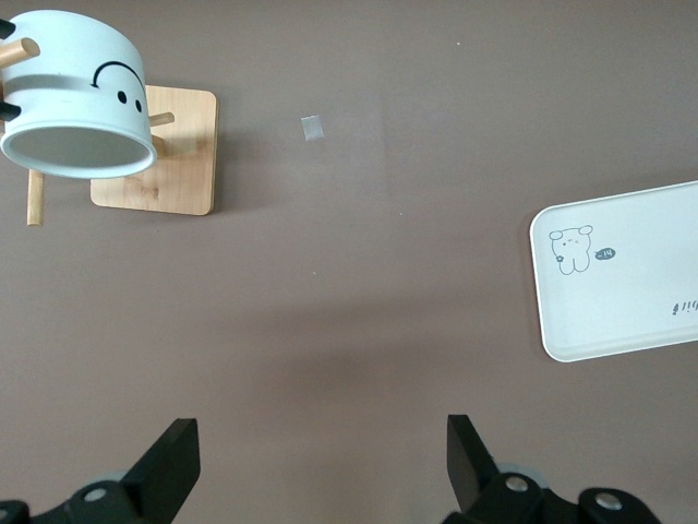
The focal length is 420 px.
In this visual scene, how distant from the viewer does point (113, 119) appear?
0.934 ft

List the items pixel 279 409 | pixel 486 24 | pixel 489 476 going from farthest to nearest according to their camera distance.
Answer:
1. pixel 279 409
2. pixel 486 24
3. pixel 489 476

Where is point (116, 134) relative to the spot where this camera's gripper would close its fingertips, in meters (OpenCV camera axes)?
(-0.170, -0.163, 0.155)

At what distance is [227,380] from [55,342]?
0.249 metres

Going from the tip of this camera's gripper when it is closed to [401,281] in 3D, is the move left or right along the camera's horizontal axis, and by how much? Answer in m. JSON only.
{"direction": "right", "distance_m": 0.078}

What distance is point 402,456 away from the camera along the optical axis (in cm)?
61.0

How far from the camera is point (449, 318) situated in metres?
0.585

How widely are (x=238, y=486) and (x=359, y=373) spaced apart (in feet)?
0.815

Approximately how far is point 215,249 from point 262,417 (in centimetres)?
24.8

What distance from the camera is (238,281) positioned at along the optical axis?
0.580 meters

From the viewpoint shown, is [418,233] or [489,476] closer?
[489,476]

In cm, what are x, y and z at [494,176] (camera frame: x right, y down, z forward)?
(18.9, -12.1, 56.2)

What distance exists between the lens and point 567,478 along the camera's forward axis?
0.614 metres

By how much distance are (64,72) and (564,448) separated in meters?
0.713

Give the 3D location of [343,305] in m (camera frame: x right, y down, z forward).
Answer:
(-0.013, 0.053, 0.584)

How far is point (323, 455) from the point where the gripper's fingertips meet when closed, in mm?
495

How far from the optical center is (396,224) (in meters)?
0.570

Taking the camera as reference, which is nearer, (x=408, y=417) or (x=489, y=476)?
(x=489, y=476)

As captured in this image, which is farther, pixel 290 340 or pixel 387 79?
pixel 290 340

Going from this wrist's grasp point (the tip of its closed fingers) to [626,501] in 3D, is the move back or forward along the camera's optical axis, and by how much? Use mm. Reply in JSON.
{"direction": "back", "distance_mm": 72}

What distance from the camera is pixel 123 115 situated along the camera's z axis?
0.293 m

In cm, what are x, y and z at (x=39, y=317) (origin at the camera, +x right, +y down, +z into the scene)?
(-43.8, 7.1, 58.7)

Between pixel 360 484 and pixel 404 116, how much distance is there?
1.713 ft

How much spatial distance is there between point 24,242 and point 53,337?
0.137 meters

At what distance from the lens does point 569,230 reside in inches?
22.37

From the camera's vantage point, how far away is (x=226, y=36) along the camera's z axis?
1.772 feet

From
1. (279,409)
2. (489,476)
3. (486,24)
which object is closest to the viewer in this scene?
(489,476)
